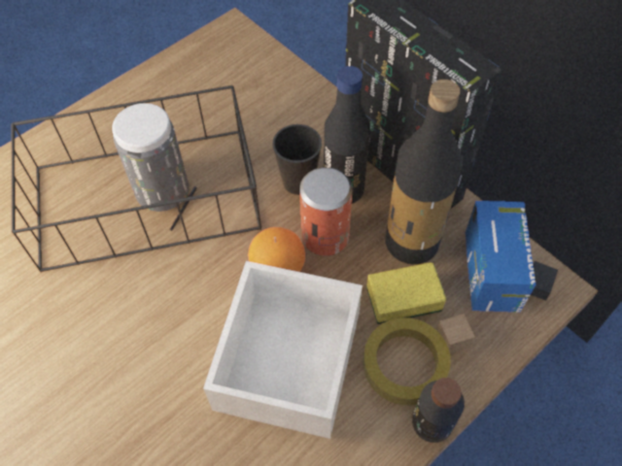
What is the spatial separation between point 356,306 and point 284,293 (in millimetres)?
113

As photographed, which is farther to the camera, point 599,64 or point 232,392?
point 599,64

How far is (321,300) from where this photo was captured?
901mm

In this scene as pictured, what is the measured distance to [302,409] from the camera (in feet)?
2.54

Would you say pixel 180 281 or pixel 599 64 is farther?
pixel 599 64

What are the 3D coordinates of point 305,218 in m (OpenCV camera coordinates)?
(-0.007, -0.018, 0.909)

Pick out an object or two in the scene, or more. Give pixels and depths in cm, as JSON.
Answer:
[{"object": "box", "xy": [499, 256], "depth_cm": 87.5}, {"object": "jar", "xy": [151, 155], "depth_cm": 90.0}]

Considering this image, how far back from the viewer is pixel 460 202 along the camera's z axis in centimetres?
101.5

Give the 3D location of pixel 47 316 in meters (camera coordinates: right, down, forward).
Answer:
(-0.348, 0.111, 0.924)

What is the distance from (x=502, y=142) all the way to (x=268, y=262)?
76.8 centimetres

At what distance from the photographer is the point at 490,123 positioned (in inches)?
57.67

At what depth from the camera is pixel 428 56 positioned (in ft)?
2.65

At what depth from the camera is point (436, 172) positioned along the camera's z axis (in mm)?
794

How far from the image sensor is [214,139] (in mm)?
1081

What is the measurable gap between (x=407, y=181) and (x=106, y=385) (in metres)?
0.45

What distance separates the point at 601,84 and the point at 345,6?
1291 mm

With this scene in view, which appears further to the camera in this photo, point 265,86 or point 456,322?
point 265,86

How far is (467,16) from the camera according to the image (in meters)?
1.33
